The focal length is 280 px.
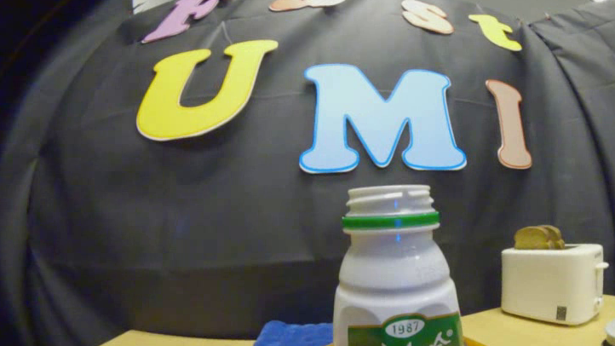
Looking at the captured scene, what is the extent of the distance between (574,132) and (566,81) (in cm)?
21.5

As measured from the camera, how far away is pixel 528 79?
545 mm

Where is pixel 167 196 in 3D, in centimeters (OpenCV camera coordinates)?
(-28.6, 3.5, 49.6)

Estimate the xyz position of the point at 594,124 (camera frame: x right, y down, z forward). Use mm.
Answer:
(674, -198, 389)

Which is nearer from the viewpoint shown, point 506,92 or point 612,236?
point 612,236

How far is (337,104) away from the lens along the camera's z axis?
1.779 feet

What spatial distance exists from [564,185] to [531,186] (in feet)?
0.299

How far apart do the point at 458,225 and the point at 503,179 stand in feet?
0.514

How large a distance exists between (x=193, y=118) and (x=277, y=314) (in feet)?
1.509

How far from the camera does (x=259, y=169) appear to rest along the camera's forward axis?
52.0 centimetres

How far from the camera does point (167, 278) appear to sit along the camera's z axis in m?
0.446

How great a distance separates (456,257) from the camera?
0.439 meters

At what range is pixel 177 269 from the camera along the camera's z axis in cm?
44.9

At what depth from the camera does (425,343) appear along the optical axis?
0.207 ft

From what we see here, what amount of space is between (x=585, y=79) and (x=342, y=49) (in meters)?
0.697

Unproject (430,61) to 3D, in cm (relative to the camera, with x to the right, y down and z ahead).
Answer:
(29.3, -35.6, 62.7)

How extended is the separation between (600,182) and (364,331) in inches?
27.83

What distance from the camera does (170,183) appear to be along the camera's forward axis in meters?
0.505

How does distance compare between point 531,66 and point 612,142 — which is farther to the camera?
point 531,66

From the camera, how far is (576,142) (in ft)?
1.373
